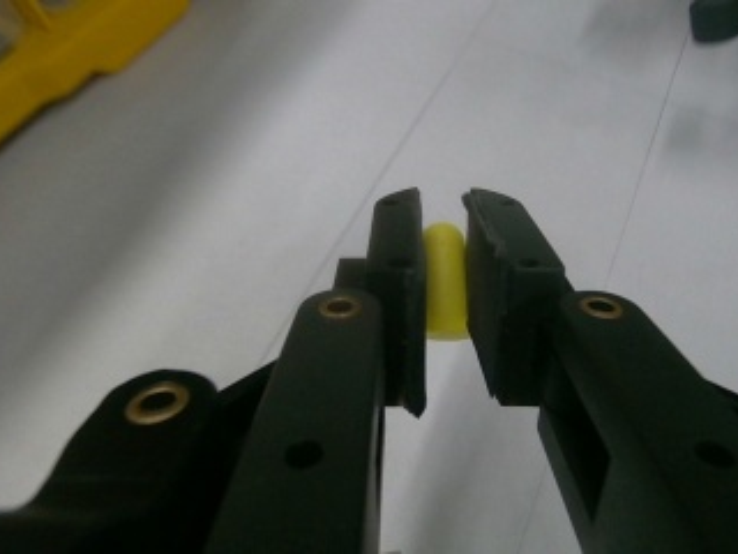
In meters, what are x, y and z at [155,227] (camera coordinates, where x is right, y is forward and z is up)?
(-0.078, 0.190, 0.018)

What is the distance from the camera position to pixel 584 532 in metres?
0.069

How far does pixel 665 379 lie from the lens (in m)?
0.061

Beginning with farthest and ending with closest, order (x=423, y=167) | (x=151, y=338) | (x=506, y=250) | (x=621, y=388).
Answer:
(x=423, y=167) > (x=151, y=338) > (x=506, y=250) > (x=621, y=388)

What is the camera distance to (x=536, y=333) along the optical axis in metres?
0.083

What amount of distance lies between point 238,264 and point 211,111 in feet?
0.253

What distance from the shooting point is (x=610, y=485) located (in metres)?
0.060

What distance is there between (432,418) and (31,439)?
11.9cm

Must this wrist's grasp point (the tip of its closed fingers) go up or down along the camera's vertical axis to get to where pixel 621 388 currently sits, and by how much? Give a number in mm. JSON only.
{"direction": "down", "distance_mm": 18}

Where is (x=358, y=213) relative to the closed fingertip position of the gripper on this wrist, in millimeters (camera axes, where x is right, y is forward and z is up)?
(-17, 82, 19)

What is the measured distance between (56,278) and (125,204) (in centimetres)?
3.5

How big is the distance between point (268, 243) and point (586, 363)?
0.137 metres

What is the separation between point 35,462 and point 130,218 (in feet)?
0.282

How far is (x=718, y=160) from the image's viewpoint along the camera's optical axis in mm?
195

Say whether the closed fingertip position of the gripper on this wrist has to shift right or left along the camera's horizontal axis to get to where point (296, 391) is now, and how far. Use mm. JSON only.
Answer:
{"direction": "left", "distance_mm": 22}

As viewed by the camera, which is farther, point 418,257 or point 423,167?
point 423,167

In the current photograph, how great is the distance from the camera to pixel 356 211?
7.45 inches

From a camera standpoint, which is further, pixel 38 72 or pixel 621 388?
pixel 38 72

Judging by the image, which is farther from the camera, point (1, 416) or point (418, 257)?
point (1, 416)

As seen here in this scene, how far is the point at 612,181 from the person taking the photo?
0.192m

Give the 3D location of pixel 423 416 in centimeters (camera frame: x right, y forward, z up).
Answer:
(1.7, 15.2, -4.3)

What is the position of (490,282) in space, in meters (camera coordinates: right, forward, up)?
(0.022, 0.088, -0.001)

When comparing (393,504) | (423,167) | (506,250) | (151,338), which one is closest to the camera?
(506,250)

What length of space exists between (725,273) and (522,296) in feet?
0.446

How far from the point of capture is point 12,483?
5.89 inches

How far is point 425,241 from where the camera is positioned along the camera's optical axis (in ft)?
0.350

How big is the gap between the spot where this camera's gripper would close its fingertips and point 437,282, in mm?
9
